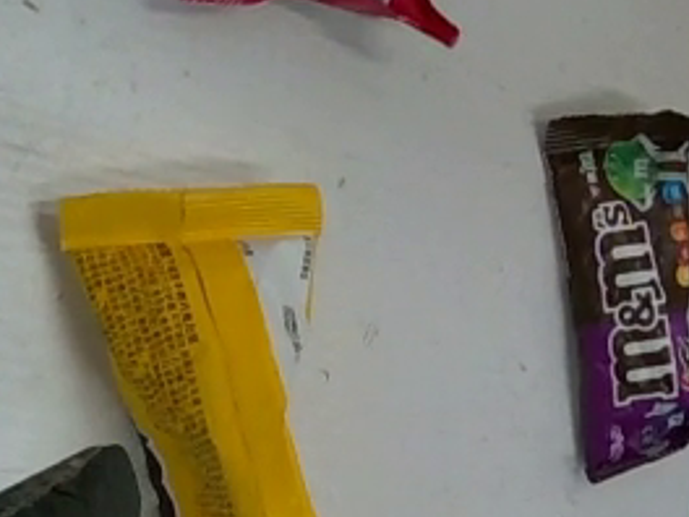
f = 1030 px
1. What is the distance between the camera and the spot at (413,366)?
12.5 inches.
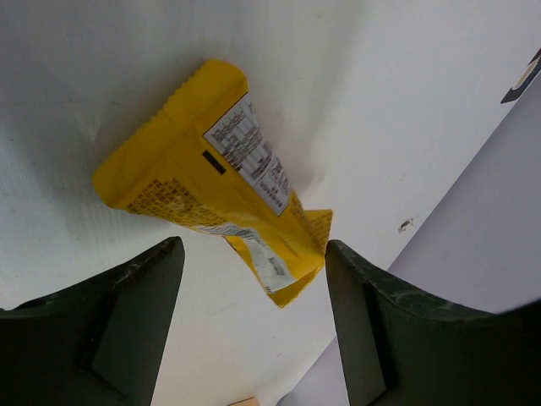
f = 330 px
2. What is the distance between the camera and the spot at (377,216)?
12.3 inches.
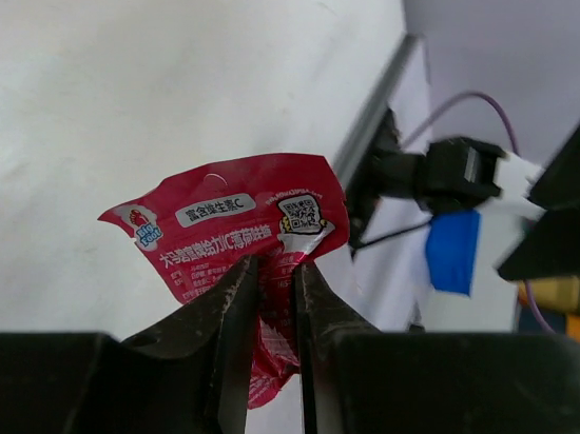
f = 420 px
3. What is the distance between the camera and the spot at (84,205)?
8.4 inches.
